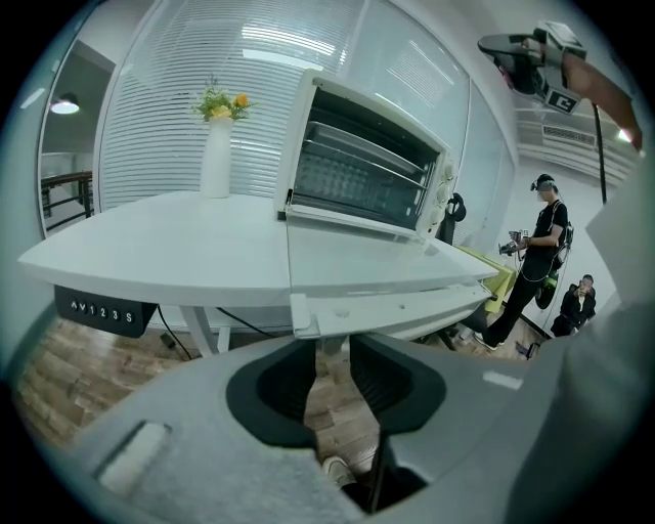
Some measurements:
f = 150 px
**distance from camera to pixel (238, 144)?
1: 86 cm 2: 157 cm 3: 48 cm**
3: 48 cm

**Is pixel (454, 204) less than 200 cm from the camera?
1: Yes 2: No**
1: Yes

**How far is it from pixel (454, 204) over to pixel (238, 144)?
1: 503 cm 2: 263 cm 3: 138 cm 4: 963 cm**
3: 138 cm

